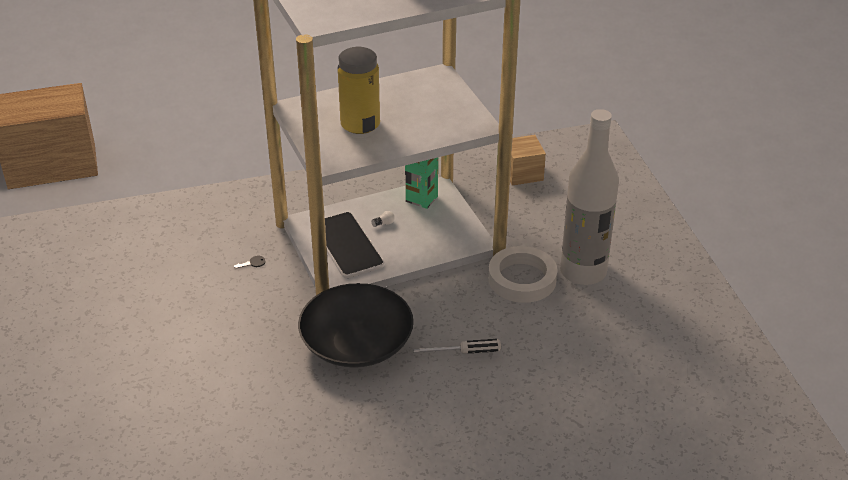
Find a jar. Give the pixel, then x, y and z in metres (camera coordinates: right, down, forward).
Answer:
[359, 90], at (-0.094, -0.219, 1.757)

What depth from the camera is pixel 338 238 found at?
197.2 cm

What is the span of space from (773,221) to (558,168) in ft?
4.267

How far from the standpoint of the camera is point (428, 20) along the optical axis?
5.380ft

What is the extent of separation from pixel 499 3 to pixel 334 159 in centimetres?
33.1

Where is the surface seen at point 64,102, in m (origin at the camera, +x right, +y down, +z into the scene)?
(-0.990, -0.379, 3.305)

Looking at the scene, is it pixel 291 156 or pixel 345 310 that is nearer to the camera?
pixel 345 310

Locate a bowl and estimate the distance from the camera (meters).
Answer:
(355, 324), 1.846 meters

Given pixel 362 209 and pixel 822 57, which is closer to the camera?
pixel 362 209

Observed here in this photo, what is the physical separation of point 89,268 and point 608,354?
0.844 meters

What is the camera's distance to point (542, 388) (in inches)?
68.90

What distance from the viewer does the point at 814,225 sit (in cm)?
323.8

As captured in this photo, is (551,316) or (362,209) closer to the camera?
(551,316)

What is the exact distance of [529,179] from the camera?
2123 mm

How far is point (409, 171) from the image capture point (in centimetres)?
201.2

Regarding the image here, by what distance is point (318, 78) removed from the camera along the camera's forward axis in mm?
3798

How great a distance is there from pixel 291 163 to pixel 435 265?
1.592 metres

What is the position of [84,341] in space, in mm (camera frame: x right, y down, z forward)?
(-516, 154, 1823)

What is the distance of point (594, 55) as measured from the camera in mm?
3905
